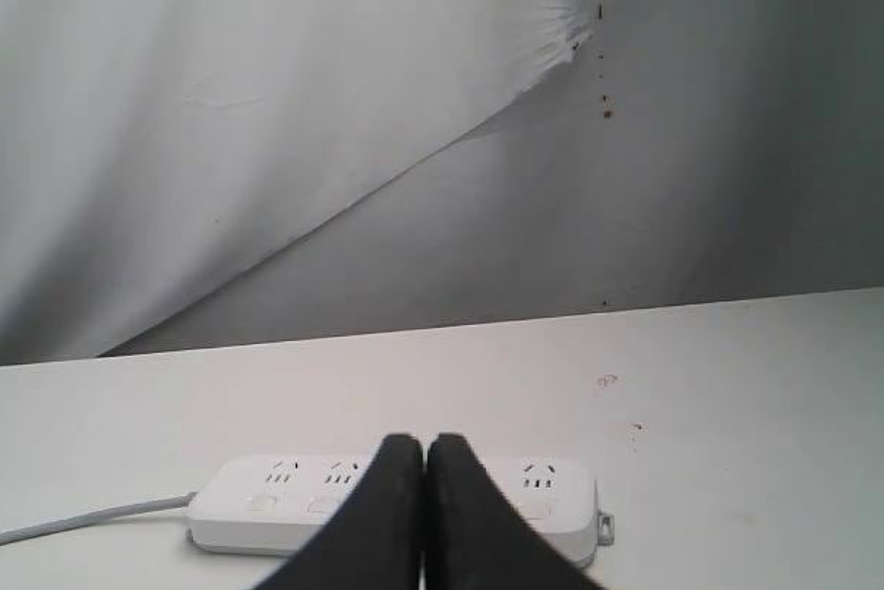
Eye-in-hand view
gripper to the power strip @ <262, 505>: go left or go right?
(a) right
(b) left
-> b
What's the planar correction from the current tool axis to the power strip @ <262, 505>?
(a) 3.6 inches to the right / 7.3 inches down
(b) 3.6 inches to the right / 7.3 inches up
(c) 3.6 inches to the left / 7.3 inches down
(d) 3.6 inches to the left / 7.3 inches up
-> c
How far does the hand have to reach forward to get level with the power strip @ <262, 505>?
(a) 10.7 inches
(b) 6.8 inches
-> a
